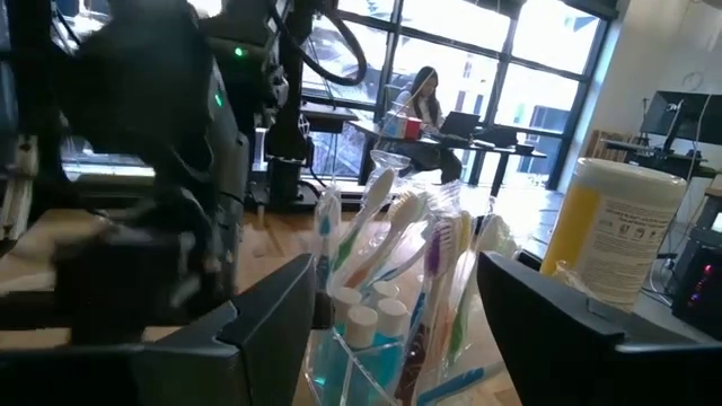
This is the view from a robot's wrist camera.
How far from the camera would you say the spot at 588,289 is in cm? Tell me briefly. Close to 40 centimetres.
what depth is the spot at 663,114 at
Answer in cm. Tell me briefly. Close to 318 centimetres.
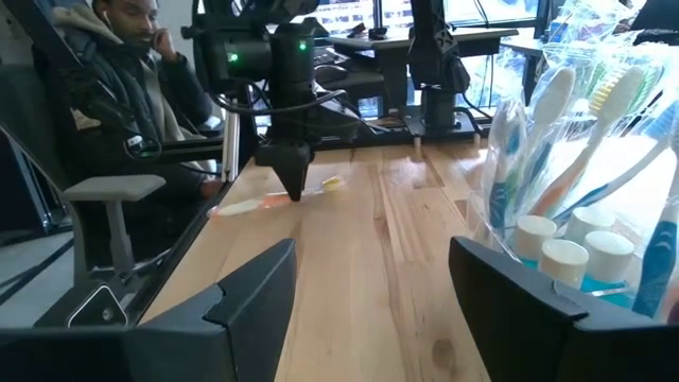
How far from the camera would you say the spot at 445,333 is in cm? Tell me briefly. Close to 25 centimetres.
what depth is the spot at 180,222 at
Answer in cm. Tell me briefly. Close to 96 centimetres.
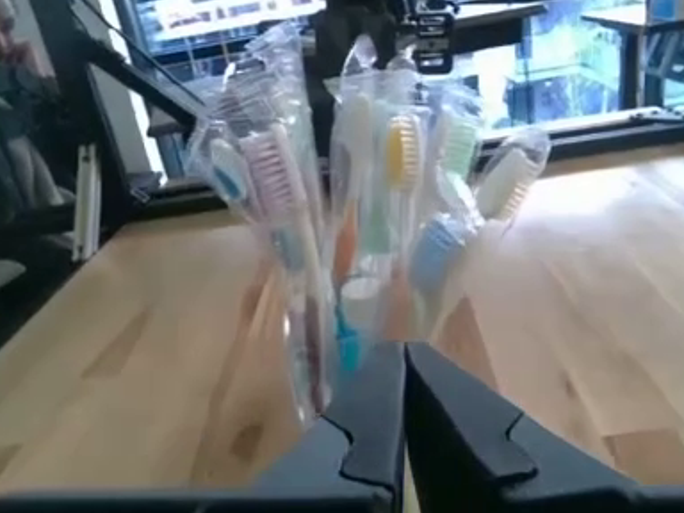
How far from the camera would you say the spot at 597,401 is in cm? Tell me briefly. Close to 31 centimetres.
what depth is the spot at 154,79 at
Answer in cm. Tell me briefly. Close to 70 centimetres.
